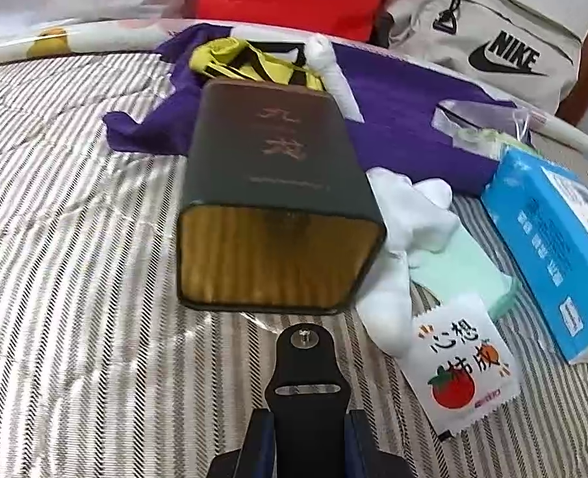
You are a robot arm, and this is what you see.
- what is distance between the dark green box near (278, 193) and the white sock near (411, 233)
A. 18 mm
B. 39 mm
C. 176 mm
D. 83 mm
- D. 83 mm
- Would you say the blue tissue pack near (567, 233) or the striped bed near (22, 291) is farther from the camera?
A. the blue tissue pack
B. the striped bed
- A. the blue tissue pack
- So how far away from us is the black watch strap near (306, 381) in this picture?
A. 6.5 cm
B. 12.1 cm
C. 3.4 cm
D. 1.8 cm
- B. 12.1 cm
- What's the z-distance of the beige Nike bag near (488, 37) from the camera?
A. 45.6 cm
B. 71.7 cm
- A. 45.6 cm
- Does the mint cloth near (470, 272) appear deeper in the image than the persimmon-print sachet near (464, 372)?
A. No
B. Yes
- B. Yes
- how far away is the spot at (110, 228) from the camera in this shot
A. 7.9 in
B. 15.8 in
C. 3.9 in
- A. 7.9 in
